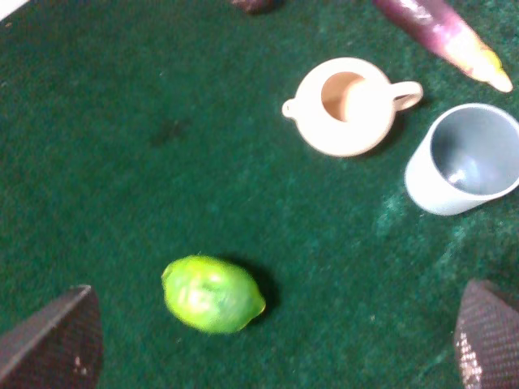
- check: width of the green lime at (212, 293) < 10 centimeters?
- Yes.
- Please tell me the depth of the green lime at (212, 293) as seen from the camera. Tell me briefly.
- 39.7 centimeters.
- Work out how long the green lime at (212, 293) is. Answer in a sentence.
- I'd guess 8.8 centimeters.
